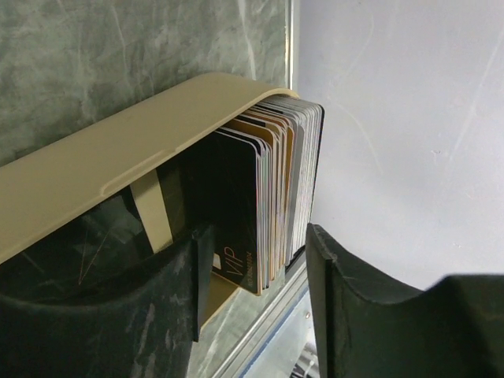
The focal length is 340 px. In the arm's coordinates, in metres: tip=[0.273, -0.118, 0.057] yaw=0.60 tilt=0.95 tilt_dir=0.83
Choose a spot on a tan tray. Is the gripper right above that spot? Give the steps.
Tan tray: at (5, 209)
Spot straight below the gripper: (259, 230)
Error right in the image ≈ -0.069 m
Error up in the image ≈ 0.047 m
Image right, in the arm's axes = (cos(yaw), sin(yaw)) = (cos(0.60), sin(0.60)) = (0.825, 0.565)
Image up, in the arm's axes = (-sin(yaw), cos(yaw)) = (-0.565, 0.825)
Move = error right × image right + error up × image up = -0.069 × (0.825, 0.565) + 0.047 × (-0.565, 0.825) = (-0.083, 0.000) m
Target = tip + move = (0.273, -0.118) + (-0.083, 0.000) = (0.190, -0.118) m
Distance to move = √((-0.083)² + 0.000²) = 0.083 m
Lined up (within 0.02 m)? 0.083 ≥ 0.02, so no
